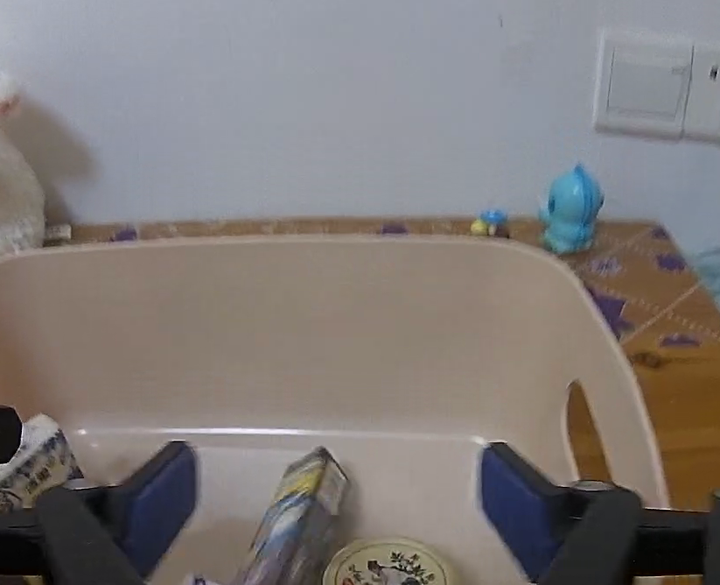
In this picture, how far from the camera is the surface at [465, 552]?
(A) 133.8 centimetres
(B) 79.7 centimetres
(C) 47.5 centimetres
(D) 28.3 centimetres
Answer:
(D) 28.3 centimetres
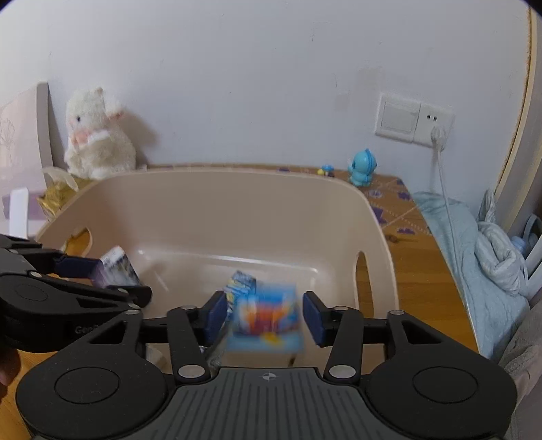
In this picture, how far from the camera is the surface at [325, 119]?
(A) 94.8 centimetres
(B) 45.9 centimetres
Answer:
(B) 45.9 centimetres
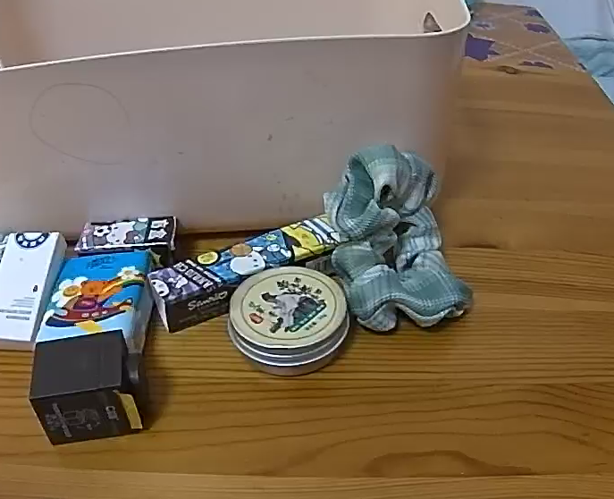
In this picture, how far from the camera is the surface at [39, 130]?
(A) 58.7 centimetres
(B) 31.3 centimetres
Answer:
(B) 31.3 centimetres
